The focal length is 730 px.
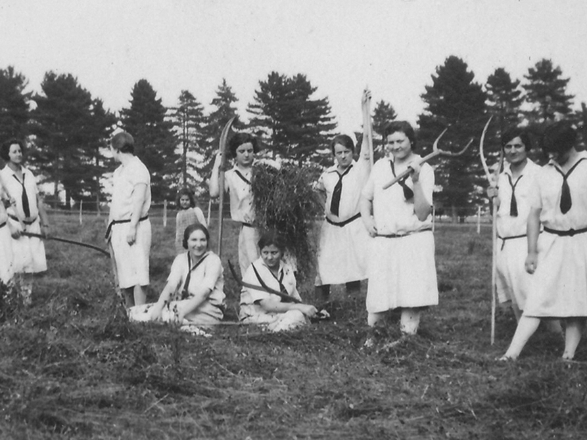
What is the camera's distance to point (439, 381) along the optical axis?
203 inches

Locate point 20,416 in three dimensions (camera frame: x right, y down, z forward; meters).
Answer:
(-1.54, 1.11, 3.92)

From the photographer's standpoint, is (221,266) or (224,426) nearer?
(224,426)

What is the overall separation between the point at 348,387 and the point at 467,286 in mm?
6107

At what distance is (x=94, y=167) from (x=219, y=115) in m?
8.07

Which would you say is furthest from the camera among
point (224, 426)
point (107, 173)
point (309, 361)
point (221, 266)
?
point (107, 173)

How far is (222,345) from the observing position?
19.8 feet

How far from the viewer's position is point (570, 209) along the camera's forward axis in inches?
232

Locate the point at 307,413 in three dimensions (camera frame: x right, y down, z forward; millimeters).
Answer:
(78, 1161, 4384)

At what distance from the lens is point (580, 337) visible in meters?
6.11

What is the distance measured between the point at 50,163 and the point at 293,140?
8.68m

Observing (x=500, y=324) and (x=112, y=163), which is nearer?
(x=500, y=324)

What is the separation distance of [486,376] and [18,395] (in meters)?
3.19

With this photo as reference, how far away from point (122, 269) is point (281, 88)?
5282 mm

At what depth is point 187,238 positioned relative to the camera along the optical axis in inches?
278

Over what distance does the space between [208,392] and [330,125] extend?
6.18 meters

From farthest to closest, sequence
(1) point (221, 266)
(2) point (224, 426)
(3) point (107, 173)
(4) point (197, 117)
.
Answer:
(3) point (107, 173) > (4) point (197, 117) > (1) point (221, 266) > (2) point (224, 426)

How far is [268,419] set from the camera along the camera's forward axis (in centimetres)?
422

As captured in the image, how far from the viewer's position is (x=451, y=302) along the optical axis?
368 inches

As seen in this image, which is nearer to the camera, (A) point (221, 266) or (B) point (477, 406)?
(B) point (477, 406)

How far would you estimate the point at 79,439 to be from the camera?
3793mm

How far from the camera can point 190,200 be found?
816 cm

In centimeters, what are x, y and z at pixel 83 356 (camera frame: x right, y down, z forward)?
(-150, 98, 507)
